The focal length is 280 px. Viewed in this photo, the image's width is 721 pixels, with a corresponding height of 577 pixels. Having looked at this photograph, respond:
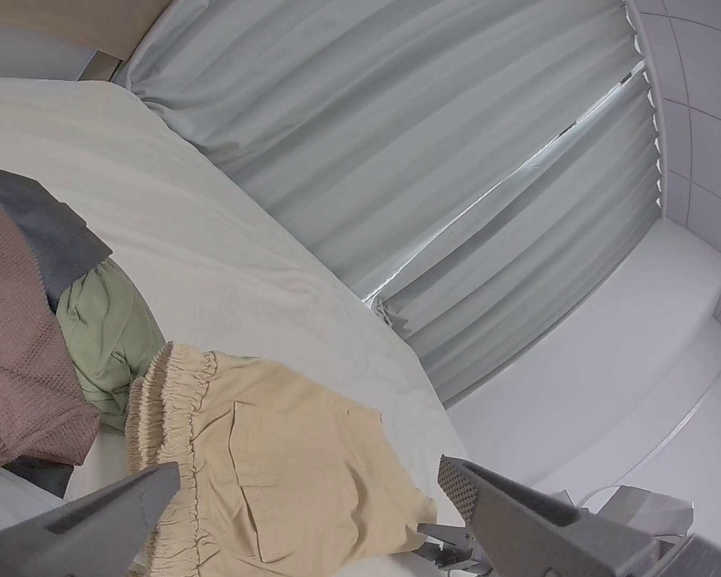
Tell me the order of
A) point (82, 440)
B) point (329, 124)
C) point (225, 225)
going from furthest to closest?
point (329, 124), point (225, 225), point (82, 440)

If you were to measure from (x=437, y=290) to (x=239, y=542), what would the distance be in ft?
4.904

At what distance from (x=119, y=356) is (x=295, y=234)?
3.519 ft

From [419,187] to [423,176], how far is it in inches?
2.03

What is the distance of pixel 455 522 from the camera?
48.3cm

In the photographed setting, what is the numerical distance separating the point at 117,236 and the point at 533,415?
2512mm

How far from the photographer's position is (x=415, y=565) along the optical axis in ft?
0.938

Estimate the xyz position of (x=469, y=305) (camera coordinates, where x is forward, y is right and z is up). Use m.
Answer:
(1.677, 0.663, -0.091)

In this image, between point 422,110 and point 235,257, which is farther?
point 422,110

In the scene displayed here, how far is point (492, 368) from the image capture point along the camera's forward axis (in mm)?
2034

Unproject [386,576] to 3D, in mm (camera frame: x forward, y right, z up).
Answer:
(234, 51, -341)

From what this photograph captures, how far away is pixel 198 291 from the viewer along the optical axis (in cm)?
32.5

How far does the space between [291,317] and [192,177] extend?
0.452m

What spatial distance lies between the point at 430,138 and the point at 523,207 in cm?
64.0

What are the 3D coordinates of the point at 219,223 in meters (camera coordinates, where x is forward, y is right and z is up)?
(0.549, -0.297, 0.149)

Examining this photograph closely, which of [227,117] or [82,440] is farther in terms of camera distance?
[227,117]

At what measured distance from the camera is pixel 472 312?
171.0cm

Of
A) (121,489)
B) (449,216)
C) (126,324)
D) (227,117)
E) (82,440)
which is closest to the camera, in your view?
(121,489)

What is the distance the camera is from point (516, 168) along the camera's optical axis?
4.176ft

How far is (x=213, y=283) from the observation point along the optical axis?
1.207 feet

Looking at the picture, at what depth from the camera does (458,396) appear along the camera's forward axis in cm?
211.4

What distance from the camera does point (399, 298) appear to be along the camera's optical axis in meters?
1.528

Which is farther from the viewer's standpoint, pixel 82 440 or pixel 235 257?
pixel 235 257
